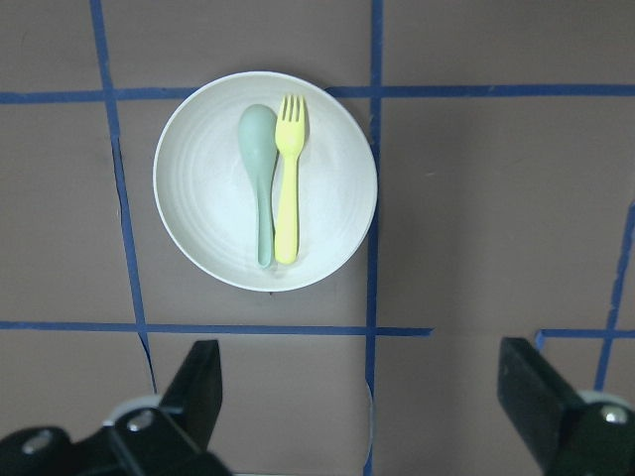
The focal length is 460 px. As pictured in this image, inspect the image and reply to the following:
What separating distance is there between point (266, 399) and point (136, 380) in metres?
0.143

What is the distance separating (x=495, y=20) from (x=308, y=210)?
0.228m

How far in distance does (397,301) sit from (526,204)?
0.153 metres

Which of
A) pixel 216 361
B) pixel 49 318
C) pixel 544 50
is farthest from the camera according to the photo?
pixel 49 318

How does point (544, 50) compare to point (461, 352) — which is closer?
point (544, 50)

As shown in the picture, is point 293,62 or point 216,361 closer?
point 216,361

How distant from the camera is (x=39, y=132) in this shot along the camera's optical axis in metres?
0.427

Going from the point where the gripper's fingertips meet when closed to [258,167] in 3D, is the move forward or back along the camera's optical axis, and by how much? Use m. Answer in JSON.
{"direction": "forward", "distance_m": 0.254}

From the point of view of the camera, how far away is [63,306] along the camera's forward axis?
481 mm

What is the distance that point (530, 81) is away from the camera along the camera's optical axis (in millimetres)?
398

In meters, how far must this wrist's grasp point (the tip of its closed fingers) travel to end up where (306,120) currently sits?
0.290

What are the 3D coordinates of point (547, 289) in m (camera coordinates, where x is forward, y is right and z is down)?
(0.455, 0.217, 0.052)

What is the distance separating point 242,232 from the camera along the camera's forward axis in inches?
17.68

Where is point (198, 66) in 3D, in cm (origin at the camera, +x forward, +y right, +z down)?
(40.7, -11.1, -14.9)

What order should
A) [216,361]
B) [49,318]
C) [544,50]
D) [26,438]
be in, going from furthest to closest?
[49,318] → [544,50] → [216,361] → [26,438]

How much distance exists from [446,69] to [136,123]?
281mm

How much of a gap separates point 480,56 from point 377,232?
17.8 cm

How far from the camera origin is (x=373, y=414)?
0.507 meters

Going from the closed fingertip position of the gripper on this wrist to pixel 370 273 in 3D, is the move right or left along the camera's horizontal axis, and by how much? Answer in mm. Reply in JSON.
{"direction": "right", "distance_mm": 33}

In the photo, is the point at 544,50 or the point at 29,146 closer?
the point at 544,50

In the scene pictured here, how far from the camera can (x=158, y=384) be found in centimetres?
50.6

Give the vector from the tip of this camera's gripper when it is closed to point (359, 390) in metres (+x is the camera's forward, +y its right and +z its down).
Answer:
(0.339, 0.025, 0.127)

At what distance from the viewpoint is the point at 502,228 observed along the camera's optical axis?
0.438m

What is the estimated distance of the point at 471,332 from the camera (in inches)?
18.59

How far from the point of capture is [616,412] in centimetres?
9.7

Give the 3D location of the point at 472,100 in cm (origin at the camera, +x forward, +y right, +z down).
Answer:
(40.5, 12.8, -11.8)

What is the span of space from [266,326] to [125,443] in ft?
1.294
